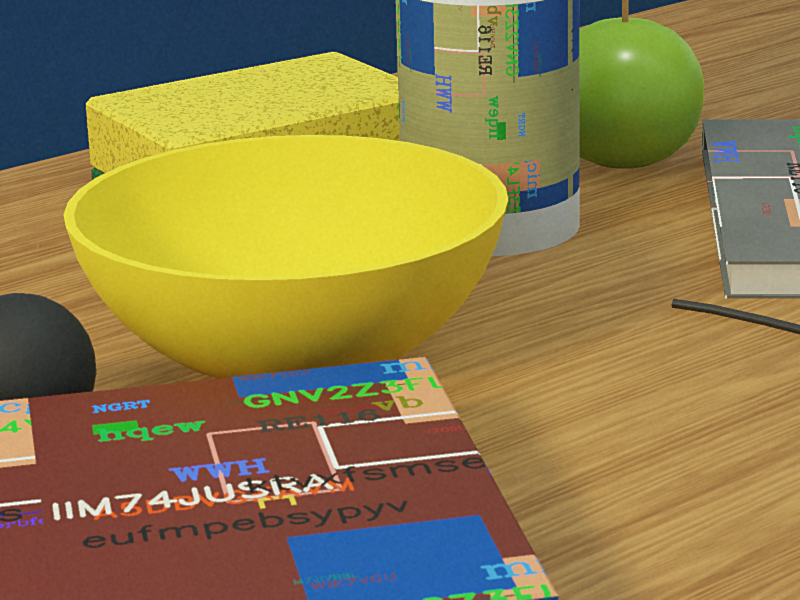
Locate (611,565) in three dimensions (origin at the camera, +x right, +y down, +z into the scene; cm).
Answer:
(5.3, 6.6, 57.2)

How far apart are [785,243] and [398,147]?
0.13 m

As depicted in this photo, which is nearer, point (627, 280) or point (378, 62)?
point (627, 280)

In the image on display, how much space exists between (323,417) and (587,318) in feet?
0.50

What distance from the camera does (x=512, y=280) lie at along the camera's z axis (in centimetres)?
75.9

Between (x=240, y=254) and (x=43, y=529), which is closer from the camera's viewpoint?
(x=43, y=529)

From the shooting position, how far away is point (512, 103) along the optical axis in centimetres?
76.2

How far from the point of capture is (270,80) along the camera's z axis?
87.0 cm

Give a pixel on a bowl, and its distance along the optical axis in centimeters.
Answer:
[282, 233], 74.8 centimeters

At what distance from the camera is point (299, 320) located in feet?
2.09

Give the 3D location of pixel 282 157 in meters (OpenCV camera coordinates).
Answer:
(-0.038, -0.047, 0.750)

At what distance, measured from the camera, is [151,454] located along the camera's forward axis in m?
0.58

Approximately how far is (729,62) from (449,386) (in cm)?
36.9

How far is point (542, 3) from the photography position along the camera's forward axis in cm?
75.4

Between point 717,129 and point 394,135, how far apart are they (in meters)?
0.12

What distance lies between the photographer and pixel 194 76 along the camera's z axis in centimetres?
119.5

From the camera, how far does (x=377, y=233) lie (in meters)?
0.74

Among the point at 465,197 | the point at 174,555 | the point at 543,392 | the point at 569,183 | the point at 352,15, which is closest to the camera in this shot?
the point at 174,555
